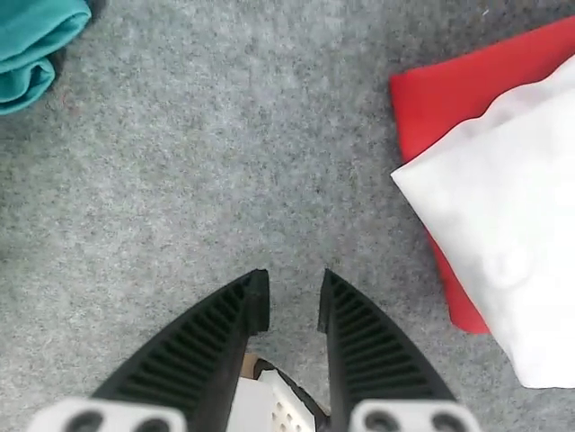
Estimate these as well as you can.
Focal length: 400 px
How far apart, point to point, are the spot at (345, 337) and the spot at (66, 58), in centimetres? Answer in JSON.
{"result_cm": 19.9}

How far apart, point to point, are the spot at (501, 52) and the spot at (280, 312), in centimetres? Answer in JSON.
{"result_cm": 18.0}

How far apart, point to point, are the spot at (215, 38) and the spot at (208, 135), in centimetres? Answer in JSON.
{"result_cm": 4.8}

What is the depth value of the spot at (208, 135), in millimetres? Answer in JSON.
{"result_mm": 217}

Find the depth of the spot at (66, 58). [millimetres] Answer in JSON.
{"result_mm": 205}

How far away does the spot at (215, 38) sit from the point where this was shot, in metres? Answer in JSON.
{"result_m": 0.202}

